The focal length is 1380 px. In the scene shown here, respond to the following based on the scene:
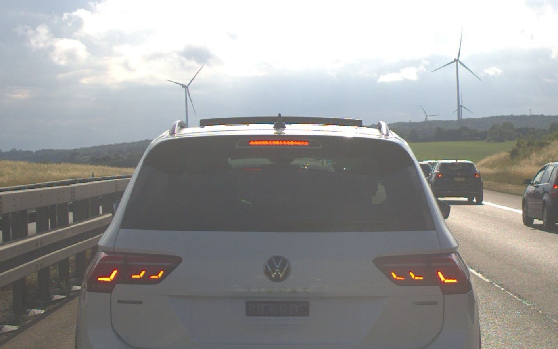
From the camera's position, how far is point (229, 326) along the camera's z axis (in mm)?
5568

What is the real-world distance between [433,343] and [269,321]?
2.21 ft

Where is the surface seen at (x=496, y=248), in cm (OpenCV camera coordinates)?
(357, 120, 2271)

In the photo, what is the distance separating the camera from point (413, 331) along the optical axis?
5574 millimetres

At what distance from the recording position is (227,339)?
18.4 feet

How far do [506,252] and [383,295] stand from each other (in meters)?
16.4

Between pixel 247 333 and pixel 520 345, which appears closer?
pixel 247 333

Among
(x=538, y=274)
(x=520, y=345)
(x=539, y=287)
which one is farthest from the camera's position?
(x=538, y=274)

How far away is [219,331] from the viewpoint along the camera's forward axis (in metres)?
5.58

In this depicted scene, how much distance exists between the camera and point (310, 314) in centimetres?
568

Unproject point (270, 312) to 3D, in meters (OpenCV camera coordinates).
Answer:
(-0.04, 0.56, 5.69)

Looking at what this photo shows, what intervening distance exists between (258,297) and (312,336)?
455 millimetres

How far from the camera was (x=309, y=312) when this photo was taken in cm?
587

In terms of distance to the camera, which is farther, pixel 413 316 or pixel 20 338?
pixel 20 338

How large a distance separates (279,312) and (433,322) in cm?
66

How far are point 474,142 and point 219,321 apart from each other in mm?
1246

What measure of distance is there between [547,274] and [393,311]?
12.5 m

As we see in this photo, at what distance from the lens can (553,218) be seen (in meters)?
29.3

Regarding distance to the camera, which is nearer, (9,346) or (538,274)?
(9,346)

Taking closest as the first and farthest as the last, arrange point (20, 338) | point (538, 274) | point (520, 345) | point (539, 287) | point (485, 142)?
point (485, 142) → point (520, 345) → point (20, 338) → point (539, 287) → point (538, 274)

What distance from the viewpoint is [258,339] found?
18.4ft

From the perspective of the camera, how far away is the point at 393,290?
220 inches

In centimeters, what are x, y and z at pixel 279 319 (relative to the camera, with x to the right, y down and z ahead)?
(0, 58, 563)
